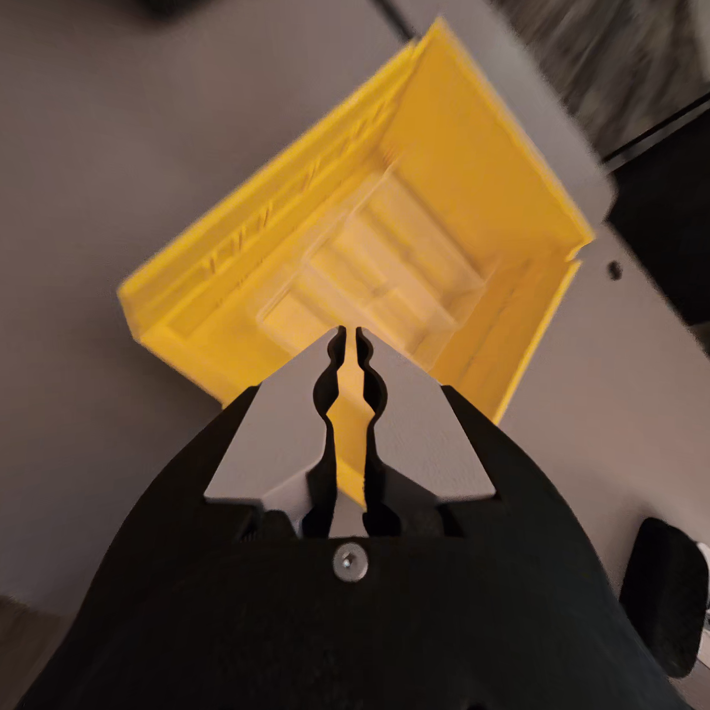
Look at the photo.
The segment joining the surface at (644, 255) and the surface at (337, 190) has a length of 29 inches.
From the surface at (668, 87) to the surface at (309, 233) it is 141 inches.
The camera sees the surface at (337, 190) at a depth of 11 inches.
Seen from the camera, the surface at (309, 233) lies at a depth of 11 inches.
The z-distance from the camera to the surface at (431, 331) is 12 inches.
